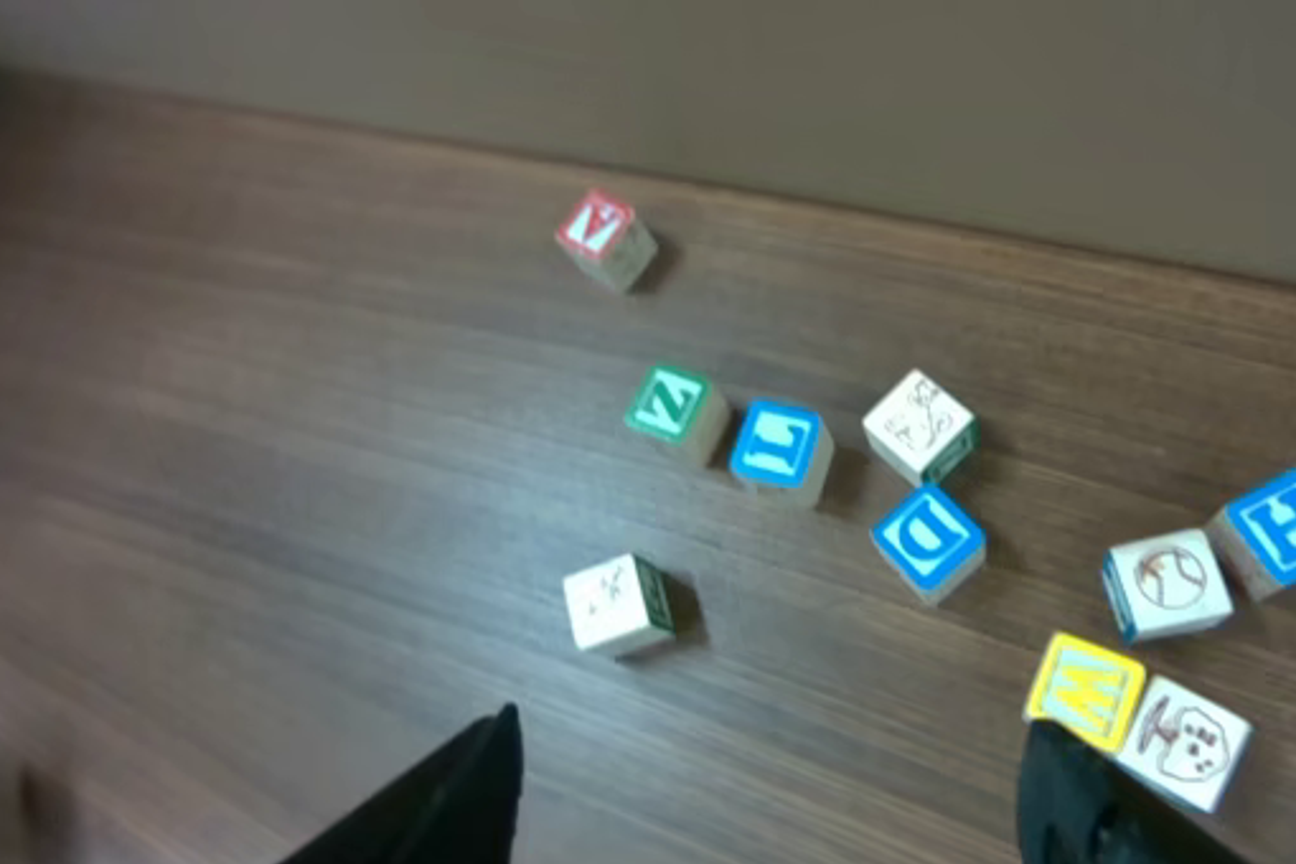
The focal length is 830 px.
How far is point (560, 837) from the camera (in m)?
0.316
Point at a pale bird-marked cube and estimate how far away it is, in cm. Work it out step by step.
Pixel: (916, 423)
Edge pixels: (886, 396), (955, 464)
Apparent size = √((955 − 886)² + (464 − 396)²) = 97 px
Physical size ≈ 3.7 cm
Distance = focal length × physical size / apparent size = 830 × 3.7 / 97 = 31.7 cm
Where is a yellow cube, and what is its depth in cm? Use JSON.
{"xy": [1091, 682], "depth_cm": 26.3}
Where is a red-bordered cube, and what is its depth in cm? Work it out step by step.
Pixel: (611, 245)
Edge pixels: (572, 211), (644, 268)
Apparent size = √((644 − 572)² + (268 − 211)²) = 92 px
Physical size ≈ 4.1 cm
Distance = focal length × physical size / apparent size = 830 × 4.1 / 92 = 37.0 cm
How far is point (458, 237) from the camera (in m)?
0.437
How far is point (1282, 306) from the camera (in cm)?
31.9
